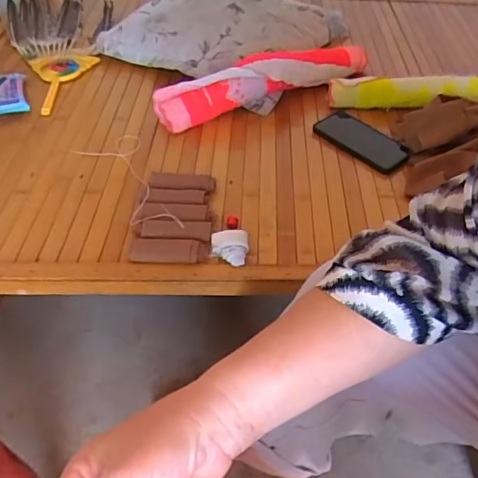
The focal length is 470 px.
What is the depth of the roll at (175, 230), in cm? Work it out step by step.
Opposite edges: (140, 229), (211, 232)
True span ≈ 9.6 cm
Apparent span = √((211 - 140)² + (232 - 229)²) = 71 px
Distance from the camera = focal length × true span / apparent span = 470 × 9.6 / 71 = 63.5 cm
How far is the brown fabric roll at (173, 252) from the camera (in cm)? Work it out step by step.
Opposite edges: (130, 250), (209, 252)
True span ≈ 10.3 cm
Apparent span = √((209 - 130)² + (252 - 250)²) = 79 px
Distance from the camera = focal length × true span / apparent span = 470 × 10.3 / 79 = 61.3 cm
